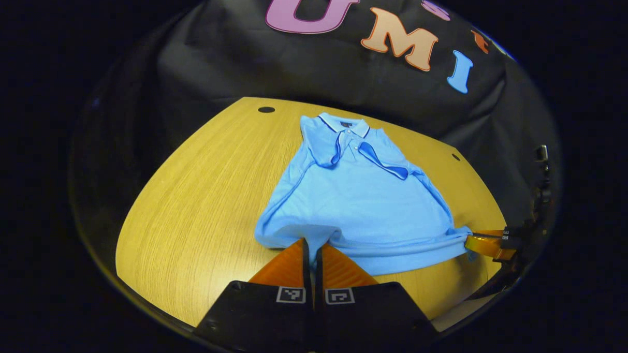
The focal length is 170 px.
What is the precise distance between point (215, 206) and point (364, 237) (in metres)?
0.221

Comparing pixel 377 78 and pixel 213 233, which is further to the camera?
pixel 377 78

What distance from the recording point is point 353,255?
0.599 ft

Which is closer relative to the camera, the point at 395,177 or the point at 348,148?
the point at 395,177

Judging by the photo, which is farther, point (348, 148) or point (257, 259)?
point (348, 148)

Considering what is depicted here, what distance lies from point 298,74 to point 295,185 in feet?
1.554

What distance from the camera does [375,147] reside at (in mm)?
403

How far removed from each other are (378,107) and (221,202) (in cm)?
61.8

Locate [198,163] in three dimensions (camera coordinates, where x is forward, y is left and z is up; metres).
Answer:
(0.262, 0.222, 0.029)

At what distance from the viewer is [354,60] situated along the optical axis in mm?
419

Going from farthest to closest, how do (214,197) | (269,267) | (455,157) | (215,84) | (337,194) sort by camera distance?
(455,157), (215,84), (337,194), (214,197), (269,267)

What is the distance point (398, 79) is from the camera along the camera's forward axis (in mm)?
452

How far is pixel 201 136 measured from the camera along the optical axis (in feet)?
1.078

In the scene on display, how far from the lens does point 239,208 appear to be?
0.707ft

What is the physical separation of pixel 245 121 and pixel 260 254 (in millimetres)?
390

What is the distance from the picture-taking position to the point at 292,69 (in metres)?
0.461

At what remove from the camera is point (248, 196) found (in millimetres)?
235

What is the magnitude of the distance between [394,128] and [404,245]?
522mm

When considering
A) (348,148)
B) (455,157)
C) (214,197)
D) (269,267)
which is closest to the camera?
(269,267)

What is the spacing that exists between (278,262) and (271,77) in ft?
2.042

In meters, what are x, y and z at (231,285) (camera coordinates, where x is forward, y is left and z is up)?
(0.062, 0.044, -0.066)

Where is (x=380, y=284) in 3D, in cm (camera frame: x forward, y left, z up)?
(6.7, -3.6, -6.7)

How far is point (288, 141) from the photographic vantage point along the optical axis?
0.369m
